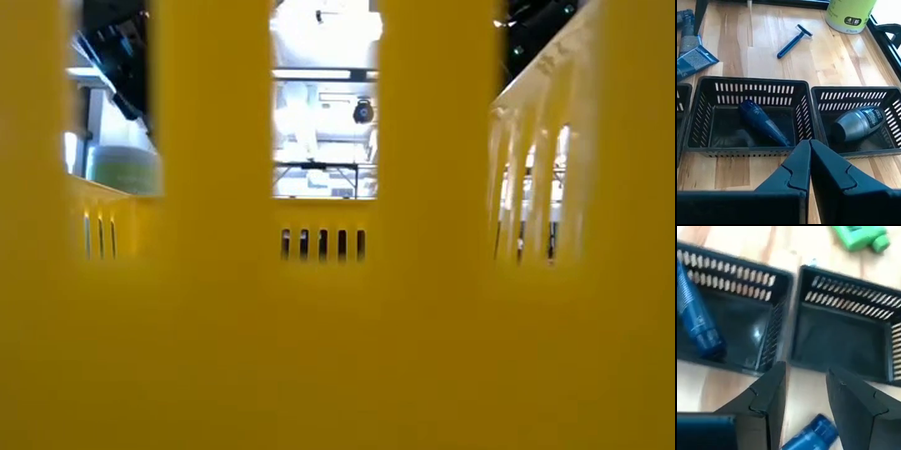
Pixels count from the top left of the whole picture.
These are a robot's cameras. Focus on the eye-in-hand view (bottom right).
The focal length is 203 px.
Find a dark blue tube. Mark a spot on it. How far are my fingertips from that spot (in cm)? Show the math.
Where the fingertips would meet: at (807, 375), depth ~ 11.0 cm
Dark blue tube: at (694, 314), depth ~ 20.1 cm
Forward = object depth - fingertip depth = 20.1 - 11.0 = 9.1 cm
Right of the fingertips ~ -10.3 cm
Down from the fingertips ~ -4.5 cm
Total distance = sqrt(forward**2 + right**2 + down**2) = sqrt(9.1**2 + (-10.3)**2 + (-4.5)**2) = 14.5 cm
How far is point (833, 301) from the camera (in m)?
0.257
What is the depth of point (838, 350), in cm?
25.8
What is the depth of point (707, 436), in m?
0.035
